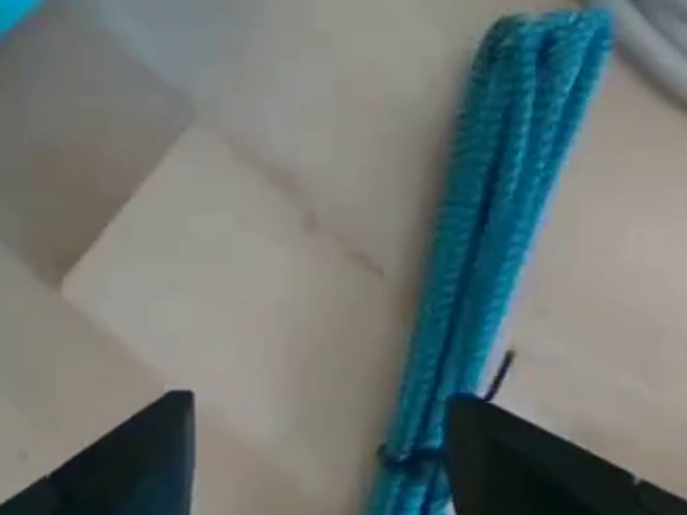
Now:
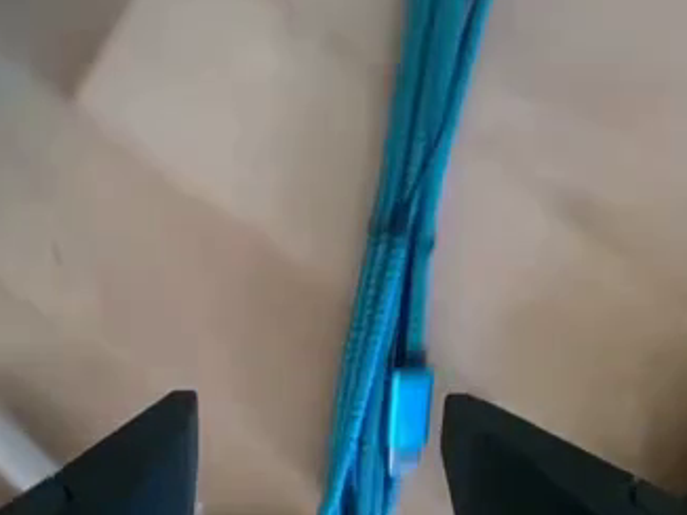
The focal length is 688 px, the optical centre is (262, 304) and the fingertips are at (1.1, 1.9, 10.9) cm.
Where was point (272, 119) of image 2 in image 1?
[281, 330]
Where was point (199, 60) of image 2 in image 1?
[204, 257]
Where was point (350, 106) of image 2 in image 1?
[368, 326]
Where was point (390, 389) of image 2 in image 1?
out of view
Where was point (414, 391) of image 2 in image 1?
out of view
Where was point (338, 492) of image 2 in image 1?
out of view
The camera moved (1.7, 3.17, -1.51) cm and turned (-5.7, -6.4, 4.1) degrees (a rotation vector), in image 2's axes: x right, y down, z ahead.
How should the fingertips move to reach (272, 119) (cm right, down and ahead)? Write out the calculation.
In image 1: (281, 330)
Lens distortion: small
Without the rotation = (281, 330) rotated by (5.7, 6.4, -4.1) degrees = (358, 257)
Disparity in y = 257 - 119 = 138 px
Pixels from centre = 257 - 304 = -47 px
Depth = (focal length · move down - pixels from centre · move ahead) / disparity = (688 · 3.17 - (-47) · (-1.51)) / 138 = (2180.96 - 70.97) / 138 = 2109.99 / 138 = 15.3 cm
Right of the camera = (x - centre x) · depth / focal length = (272 - 262) · 15.3 / 688 = 0.2 cm
Down from the camera = (y - centre y) · depth / focal length = (119 - 304) · 15.3 / 688 = -4.1 cm
From the fingertips = (right, down, depth) - fingertips = (0.2, -4.1, 15.3) - (1.1, 1.9, 10.9) = (-0.9, -6.0, 4.4) cm
Would the fingertips close on that exact spot? no
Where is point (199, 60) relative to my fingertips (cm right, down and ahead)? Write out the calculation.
In image 1: (204, 257)
Lens distortion: small
Without the rotation = (204, 257) rotated by (5.7, 6.4, -4.1) degrees = (275, 189)
Disparity in y = 189 - 60 = 129 px
Pixels from centre = 189 - 304 = -115 px
Depth = (focal length · move down - pixels from centre · move ahead) / disparity = (688 · 3.17 - (-115) · (-1.51)) / 129 = (2180.96 - 173.65) / 129 = 2007.31 / 129 = 15.6 cm
Right of the camera = (x - centre x) · depth / focal length = (199 - 262) · 15.6 / 688 = -1.4 cm
Down from the camera = (y - centre y) · depth / focal length = (60 - 304) · 15.6 / 688 = -5.5 cm
From the fingertips = (right, down, depth) - fingertips = (-1.4, -5.5, 15.6) - (1.1, 1.9, 10.9) = (-2.5, -7.4, 4.7) cm
Would the fingertips close on that exact spot? no
